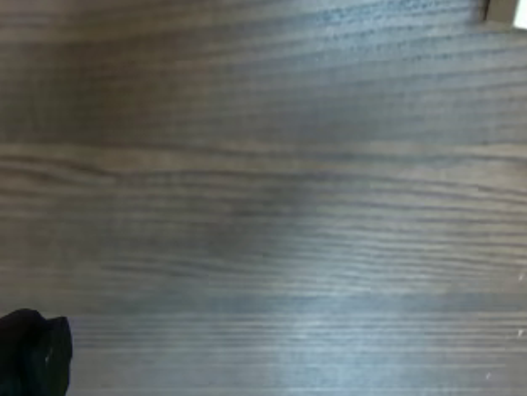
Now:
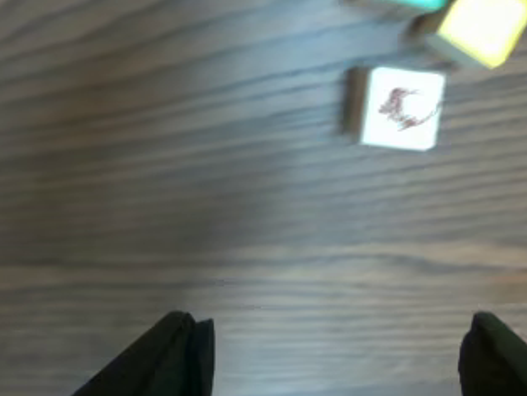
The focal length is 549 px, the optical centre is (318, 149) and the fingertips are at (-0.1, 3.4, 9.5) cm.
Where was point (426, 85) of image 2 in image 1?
out of view
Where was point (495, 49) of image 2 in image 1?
out of view
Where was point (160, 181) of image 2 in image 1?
[287, 65]
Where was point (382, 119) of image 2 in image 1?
out of view
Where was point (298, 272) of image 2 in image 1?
[424, 170]
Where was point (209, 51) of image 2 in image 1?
out of view
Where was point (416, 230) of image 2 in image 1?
out of view
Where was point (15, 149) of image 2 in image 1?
[141, 25]
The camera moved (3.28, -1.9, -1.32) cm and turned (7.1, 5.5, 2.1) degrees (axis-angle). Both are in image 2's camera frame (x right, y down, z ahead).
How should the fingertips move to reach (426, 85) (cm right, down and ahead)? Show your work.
In image 1: out of view, so can't triangulate
Depth: about 22.1 cm
Right of the camera = (x - centre x) * depth / focal length = (426 - 318) * 22.1 / 549 = 4.3 cm
Down from the camera = (y - centre y) * depth / focal length = (85 - 149) * 22.1 / 549 = -2.6 cm
Offset = (right, down, depth) - fingertips = (4.3, -2.6, 22.1) - (-0.1, 3.4, 9.5) = (4.4, -6.0, 12.6) cm
Between the fingers? no
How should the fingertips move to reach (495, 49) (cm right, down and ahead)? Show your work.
In image 1: out of view, so can't triangulate
Depth: about 22.4 cm
Right of the camera = (x - centre x) * depth / focal length = (495 - 318) * 22.4 / 549 = 7.2 cm
Down from the camera = (y - centre y) * depth / focal length = (49 - 149) * 22.4 / 549 = -4.1 cm
Offset = (right, down, depth) - fingertips = (7.2, -4.1, 22.4) - (-0.1, 3.4, 9.5) = (7.3, -7.5, 12.9) cm
Between the fingers? no
